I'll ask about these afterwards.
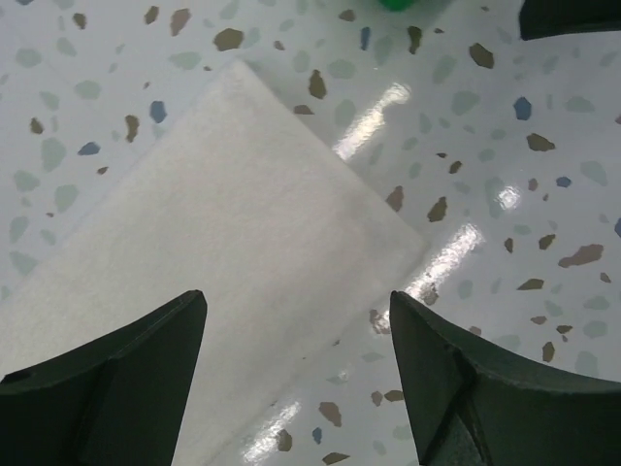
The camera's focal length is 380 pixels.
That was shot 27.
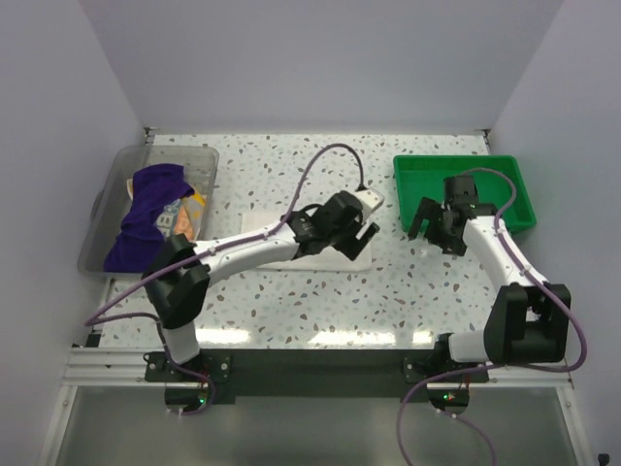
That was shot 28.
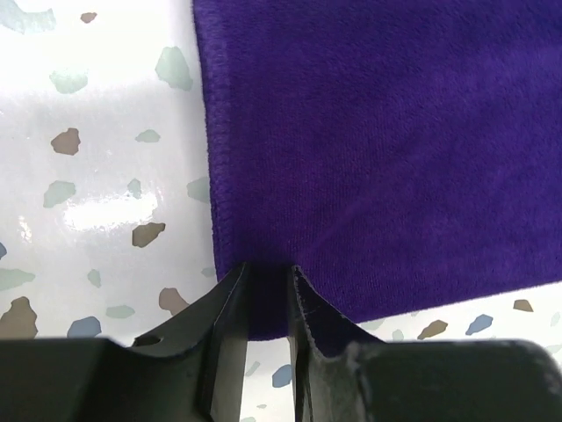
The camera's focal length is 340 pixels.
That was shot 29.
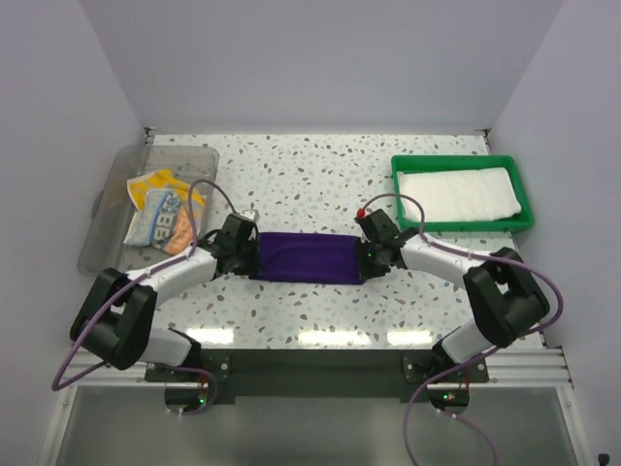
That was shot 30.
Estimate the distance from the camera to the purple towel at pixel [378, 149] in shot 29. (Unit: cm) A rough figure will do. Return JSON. {"answer_cm": 15}
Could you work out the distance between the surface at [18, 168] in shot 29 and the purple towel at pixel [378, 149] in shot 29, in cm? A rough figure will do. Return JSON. {"answer_cm": 14}
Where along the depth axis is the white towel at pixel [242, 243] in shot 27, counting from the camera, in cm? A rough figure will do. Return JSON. {"answer_cm": 26}
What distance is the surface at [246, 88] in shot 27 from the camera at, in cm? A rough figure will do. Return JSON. {"answer_cm": 26}
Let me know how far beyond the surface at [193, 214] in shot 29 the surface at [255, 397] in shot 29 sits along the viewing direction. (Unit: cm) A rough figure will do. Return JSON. {"answer_cm": 4}
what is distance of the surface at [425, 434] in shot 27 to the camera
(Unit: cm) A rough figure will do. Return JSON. {"answer_cm": 10}
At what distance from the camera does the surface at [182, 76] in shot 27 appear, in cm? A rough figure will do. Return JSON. {"answer_cm": 26}
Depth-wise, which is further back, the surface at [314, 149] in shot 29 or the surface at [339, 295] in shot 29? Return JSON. {"answer": "surface at [339, 295] in shot 29"}
